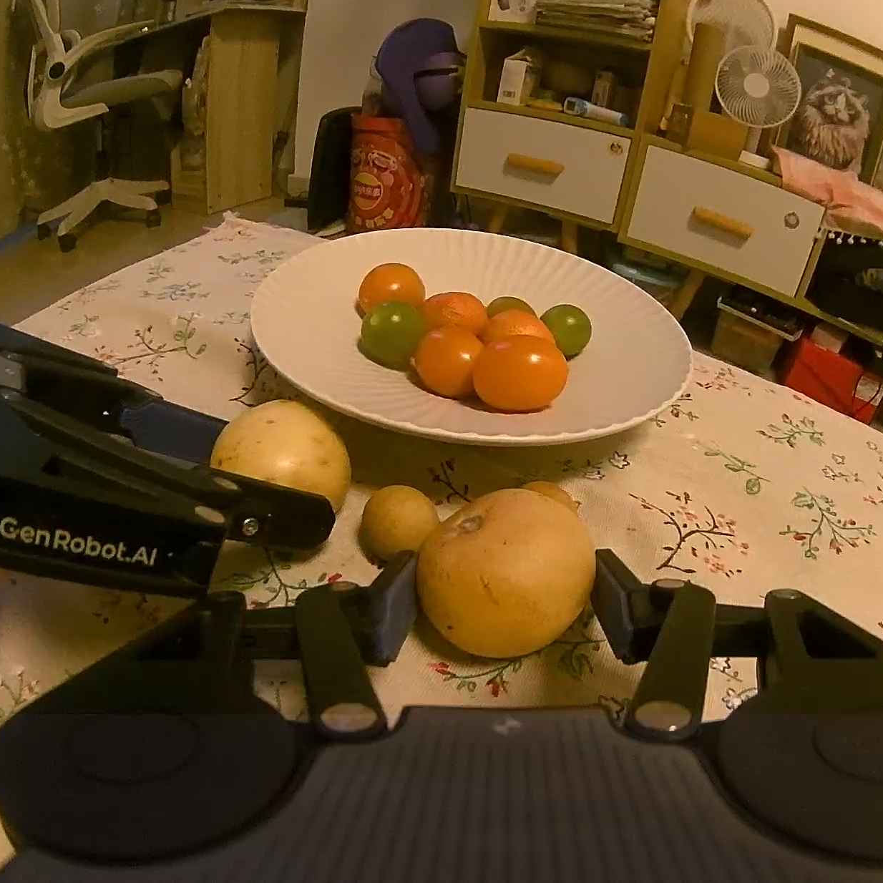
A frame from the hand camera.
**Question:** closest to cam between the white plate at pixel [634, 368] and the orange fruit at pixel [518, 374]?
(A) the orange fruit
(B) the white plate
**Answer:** A

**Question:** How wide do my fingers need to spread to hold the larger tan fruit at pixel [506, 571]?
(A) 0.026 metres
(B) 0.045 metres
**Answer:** B

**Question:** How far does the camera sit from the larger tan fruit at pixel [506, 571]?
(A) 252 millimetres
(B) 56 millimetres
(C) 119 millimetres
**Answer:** C

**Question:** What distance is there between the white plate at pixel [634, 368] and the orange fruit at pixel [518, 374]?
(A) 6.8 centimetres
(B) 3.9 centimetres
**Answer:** A

